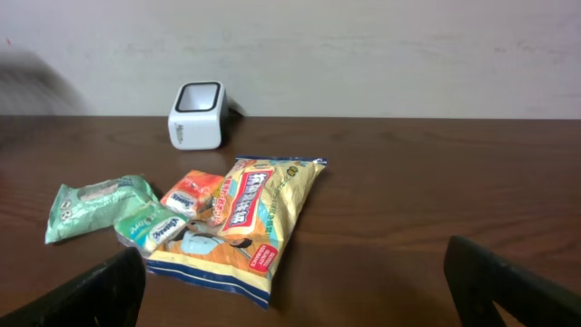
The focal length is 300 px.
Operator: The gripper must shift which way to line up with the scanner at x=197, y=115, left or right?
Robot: left
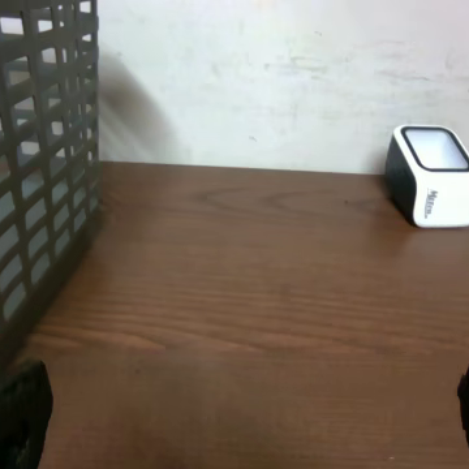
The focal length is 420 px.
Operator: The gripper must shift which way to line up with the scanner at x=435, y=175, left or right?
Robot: right
